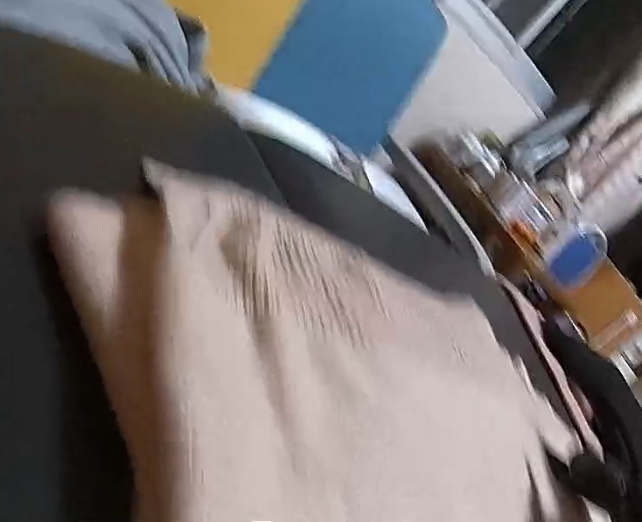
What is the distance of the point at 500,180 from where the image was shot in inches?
63.82

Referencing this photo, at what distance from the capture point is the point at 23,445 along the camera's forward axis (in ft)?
0.46

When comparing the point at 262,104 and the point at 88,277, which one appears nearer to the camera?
the point at 88,277

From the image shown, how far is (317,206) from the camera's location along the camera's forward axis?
498 millimetres

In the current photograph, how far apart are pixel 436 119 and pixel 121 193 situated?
1502 millimetres

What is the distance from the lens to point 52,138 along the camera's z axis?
0.29 meters

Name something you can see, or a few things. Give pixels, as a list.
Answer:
- beige knit sweater (327, 414)

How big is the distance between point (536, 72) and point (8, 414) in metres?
1.96

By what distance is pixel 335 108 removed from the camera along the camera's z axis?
1.17 metres

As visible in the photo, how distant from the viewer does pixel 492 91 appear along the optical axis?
1.66 meters

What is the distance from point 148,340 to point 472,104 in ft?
5.47

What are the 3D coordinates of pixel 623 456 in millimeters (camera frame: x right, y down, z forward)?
(461, 242, 668)

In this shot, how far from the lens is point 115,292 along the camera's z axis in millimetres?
202

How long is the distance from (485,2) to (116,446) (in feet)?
5.79

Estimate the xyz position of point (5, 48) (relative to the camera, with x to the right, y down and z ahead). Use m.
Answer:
(-0.224, -0.179, 0.345)

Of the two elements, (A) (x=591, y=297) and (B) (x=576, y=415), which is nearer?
(B) (x=576, y=415)

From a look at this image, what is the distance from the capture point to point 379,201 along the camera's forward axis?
0.68m

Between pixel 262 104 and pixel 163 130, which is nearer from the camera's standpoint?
pixel 163 130
